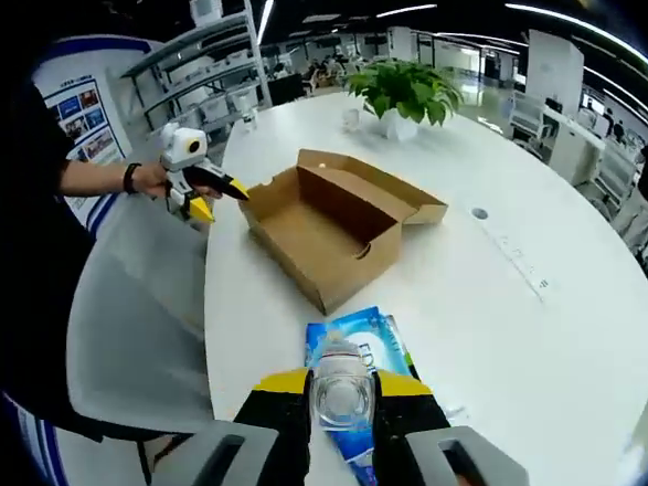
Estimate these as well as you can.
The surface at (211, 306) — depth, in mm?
384 mm
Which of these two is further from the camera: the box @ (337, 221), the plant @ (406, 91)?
the plant
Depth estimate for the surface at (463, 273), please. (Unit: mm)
346 mm
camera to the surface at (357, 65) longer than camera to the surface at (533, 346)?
yes
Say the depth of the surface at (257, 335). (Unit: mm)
332 mm
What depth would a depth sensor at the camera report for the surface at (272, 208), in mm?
516 mm
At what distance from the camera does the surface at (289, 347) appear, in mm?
312 mm
